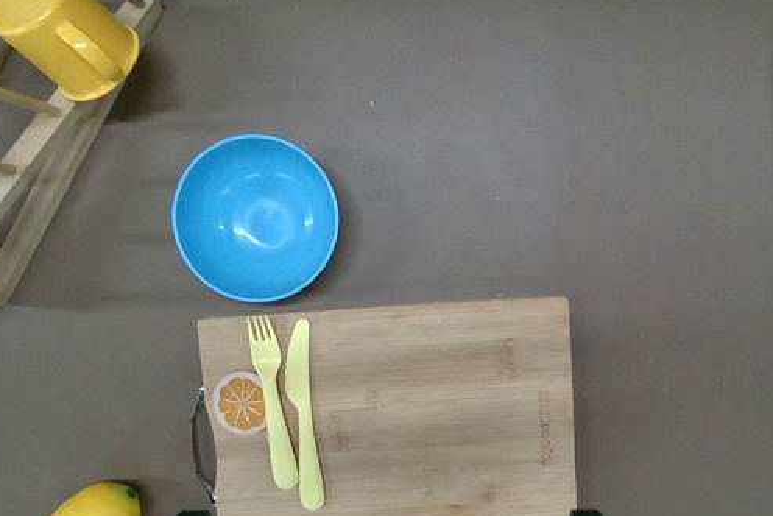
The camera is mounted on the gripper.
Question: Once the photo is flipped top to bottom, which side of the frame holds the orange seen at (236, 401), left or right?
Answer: Left

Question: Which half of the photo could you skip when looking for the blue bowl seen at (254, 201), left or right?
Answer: Right

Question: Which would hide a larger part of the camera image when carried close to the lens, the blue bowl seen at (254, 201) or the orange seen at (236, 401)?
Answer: The blue bowl

